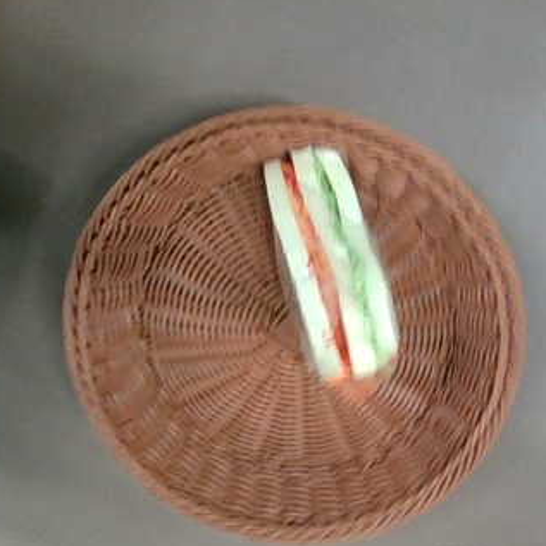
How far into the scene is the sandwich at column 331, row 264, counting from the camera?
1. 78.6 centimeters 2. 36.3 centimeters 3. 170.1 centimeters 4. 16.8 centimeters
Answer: 2
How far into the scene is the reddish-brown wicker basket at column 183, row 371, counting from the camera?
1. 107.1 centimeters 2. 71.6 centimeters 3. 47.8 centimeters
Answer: 3
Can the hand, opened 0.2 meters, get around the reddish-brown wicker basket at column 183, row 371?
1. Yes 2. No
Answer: 2
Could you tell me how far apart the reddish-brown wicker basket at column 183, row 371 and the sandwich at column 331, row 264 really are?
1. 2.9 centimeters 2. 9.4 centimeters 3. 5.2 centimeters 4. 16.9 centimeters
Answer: 4
